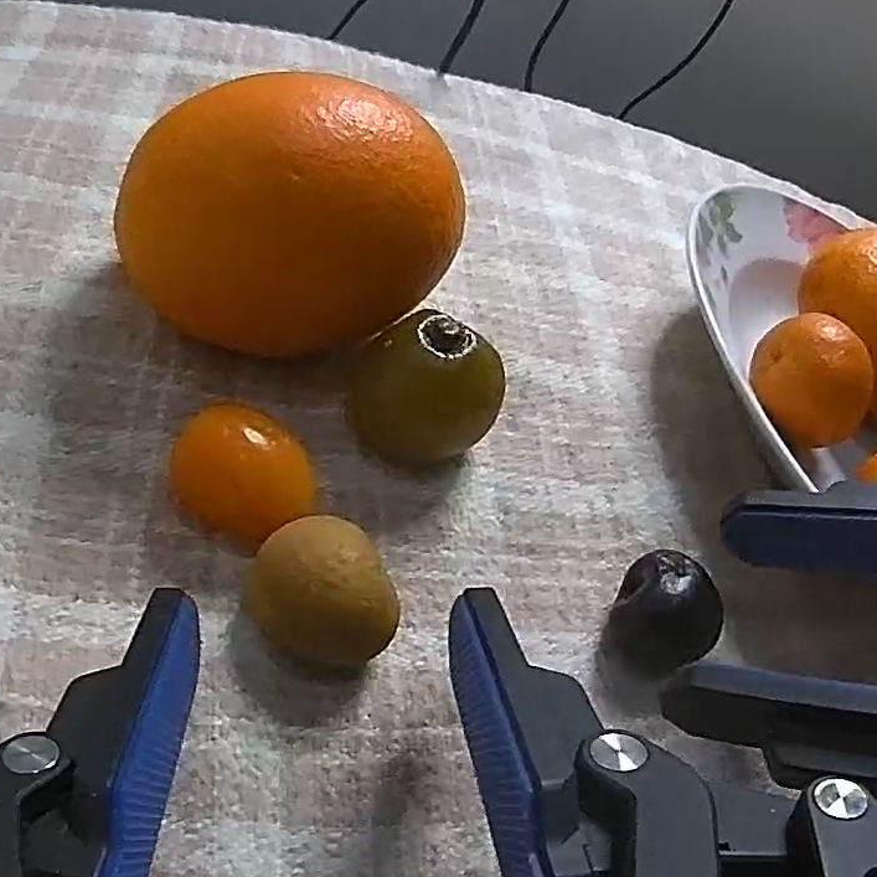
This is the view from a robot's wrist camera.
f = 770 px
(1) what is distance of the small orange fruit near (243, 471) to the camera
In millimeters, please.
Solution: 137 mm
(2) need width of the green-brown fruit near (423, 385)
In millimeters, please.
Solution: 31 mm
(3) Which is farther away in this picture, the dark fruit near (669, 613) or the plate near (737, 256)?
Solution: the plate
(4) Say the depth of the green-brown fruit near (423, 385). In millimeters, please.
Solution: 150 mm
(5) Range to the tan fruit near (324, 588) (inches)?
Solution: 5 in
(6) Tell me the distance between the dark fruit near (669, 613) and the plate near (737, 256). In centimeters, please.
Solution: 14 cm
